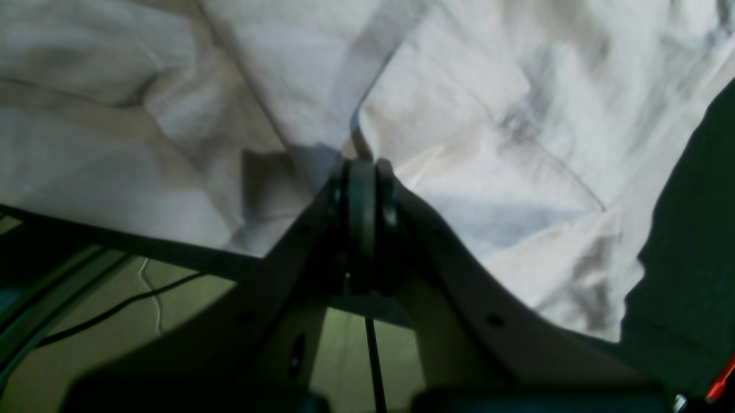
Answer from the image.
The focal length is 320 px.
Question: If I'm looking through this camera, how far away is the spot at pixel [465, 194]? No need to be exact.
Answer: about 16 centimeters

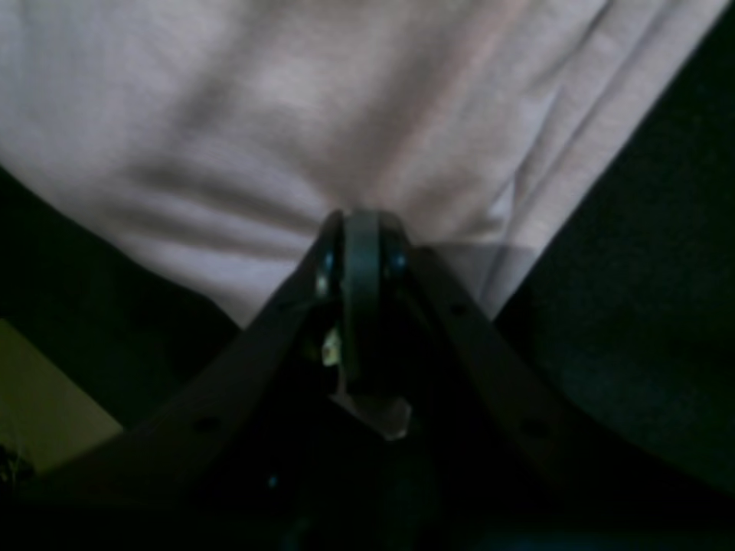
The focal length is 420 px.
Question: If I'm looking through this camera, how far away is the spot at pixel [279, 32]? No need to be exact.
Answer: about 11 centimeters

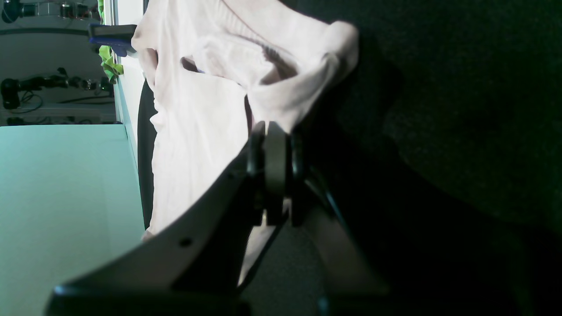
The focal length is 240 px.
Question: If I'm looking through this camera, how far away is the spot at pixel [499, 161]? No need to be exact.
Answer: about 7 centimeters

